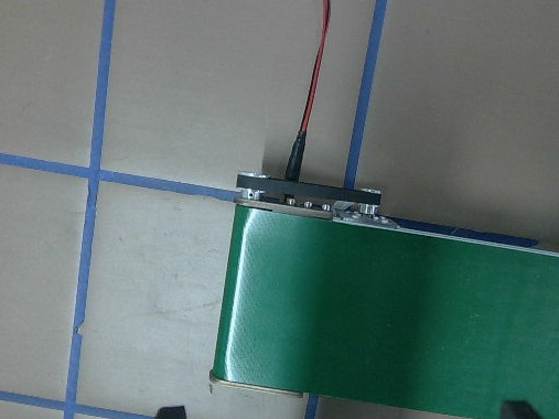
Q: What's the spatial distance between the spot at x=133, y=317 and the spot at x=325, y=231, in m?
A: 0.221
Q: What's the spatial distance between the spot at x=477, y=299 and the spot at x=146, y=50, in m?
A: 0.364
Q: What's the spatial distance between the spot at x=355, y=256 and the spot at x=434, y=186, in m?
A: 0.121
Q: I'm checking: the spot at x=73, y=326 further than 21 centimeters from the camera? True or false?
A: True
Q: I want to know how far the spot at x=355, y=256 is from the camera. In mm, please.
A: 412
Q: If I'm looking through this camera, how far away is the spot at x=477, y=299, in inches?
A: 16.1
